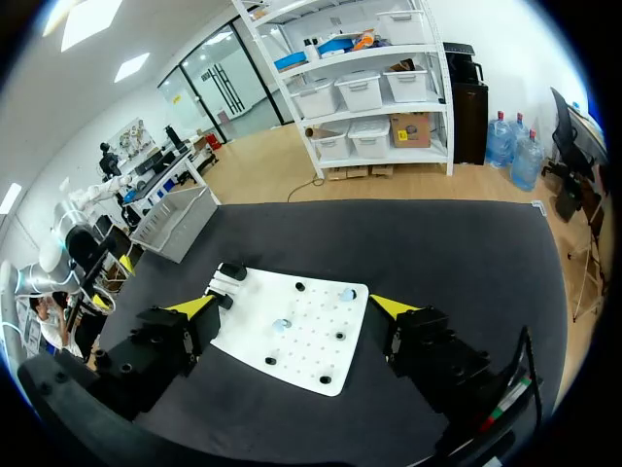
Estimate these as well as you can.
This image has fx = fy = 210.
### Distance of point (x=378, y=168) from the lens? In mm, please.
roughly 1577 mm

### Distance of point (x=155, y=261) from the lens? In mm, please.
roughly 553 mm

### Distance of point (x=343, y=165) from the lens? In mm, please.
roughly 1655 mm

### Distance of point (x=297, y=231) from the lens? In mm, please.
roughly 400 mm

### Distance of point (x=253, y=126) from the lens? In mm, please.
roughly 3741 mm

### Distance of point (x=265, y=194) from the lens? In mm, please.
roughly 2046 mm

